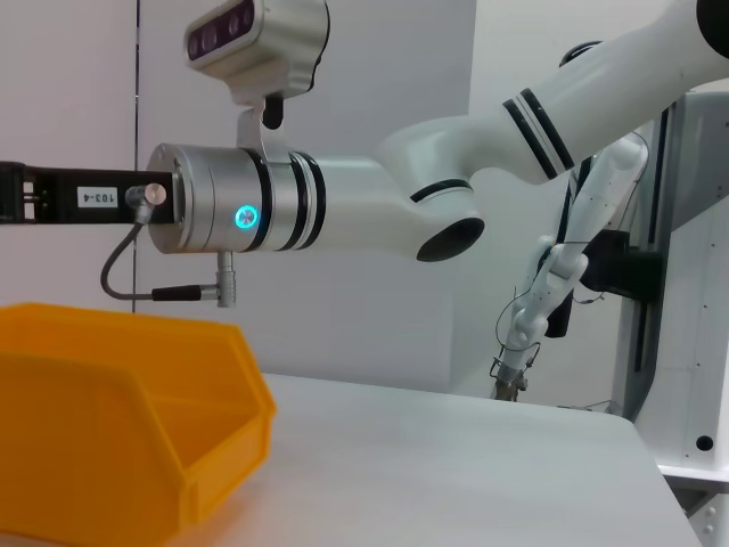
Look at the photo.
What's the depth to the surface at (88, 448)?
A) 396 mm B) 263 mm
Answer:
A) 396 mm
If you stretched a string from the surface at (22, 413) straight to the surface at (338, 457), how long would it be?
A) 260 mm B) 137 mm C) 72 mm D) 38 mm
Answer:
A) 260 mm
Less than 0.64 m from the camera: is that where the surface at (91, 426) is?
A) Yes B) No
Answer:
A) Yes
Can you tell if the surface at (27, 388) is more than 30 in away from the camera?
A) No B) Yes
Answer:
A) No
